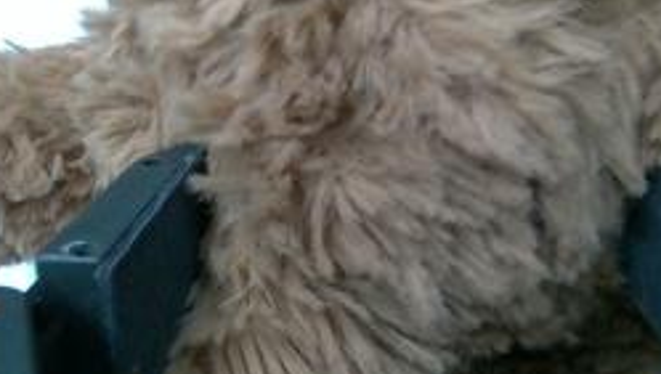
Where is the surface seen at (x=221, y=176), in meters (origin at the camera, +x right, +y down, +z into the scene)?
(-0.016, -0.002, 0.084)

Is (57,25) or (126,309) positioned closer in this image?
(126,309)

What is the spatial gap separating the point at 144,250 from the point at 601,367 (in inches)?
3.49

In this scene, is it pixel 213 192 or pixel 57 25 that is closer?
pixel 213 192

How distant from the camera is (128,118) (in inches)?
3.88

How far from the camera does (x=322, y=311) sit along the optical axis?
0.273 feet

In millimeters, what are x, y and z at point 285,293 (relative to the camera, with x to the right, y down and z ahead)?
(-6, 15, 83)

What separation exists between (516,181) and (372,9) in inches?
1.23

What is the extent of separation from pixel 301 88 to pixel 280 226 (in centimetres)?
2.0

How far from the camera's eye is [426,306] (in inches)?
3.24

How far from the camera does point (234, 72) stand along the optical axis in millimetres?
83

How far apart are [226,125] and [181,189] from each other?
11 mm

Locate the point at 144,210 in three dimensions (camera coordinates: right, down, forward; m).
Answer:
(-0.024, 0.003, 0.075)

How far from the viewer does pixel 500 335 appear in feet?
0.30

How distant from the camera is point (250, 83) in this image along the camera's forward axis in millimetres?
82

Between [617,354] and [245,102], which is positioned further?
[617,354]

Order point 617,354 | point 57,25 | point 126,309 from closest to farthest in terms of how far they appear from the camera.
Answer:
1. point 126,309
2. point 617,354
3. point 57,25

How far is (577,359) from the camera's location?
11.2 cm

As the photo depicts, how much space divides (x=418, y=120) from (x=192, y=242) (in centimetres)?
3.7

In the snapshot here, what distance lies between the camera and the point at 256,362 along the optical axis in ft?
0.28

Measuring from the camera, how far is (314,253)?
0.270 feet

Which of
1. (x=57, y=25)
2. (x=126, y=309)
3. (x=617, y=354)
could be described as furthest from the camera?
(x=57, y=25)

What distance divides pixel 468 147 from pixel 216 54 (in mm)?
39
